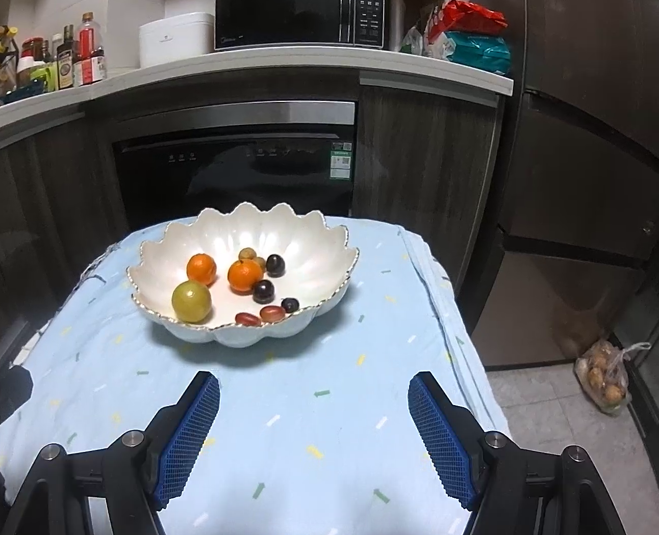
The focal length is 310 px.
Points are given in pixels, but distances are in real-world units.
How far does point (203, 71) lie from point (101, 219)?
1.460 feet

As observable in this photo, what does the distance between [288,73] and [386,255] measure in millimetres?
410

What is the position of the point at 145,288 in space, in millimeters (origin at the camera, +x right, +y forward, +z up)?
(-220, 331, -22)

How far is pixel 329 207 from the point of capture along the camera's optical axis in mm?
709

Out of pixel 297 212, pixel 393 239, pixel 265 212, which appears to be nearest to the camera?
pixel 265 212

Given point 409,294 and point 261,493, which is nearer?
point 261,493

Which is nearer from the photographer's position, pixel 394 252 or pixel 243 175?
pixel 394 252

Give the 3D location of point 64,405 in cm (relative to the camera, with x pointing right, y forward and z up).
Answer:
(-27.6, 21.7, -13.9)

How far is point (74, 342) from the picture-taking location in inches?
11.50

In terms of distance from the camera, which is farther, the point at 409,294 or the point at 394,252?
the point at 394,252

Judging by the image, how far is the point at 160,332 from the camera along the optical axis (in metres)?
0.328

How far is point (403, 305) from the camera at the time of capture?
388 millimetres

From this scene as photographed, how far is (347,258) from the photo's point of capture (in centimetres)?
37.8

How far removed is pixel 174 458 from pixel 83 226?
752 mm

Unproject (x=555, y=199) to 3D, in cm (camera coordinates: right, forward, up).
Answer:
(51.2, 56.9, 16.3)

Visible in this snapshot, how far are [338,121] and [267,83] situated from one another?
0.543 feet

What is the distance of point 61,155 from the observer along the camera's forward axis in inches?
18.04

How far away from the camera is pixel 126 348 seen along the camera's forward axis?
0.984ft

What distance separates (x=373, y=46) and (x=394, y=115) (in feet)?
0.854

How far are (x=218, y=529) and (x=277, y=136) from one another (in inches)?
25.67

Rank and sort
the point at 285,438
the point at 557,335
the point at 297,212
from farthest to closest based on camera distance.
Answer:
1. the point at 557,335
2. the point at 297,212
3. the point at 285,438

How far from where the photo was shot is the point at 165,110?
56.3cm

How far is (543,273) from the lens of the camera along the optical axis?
0.656 m
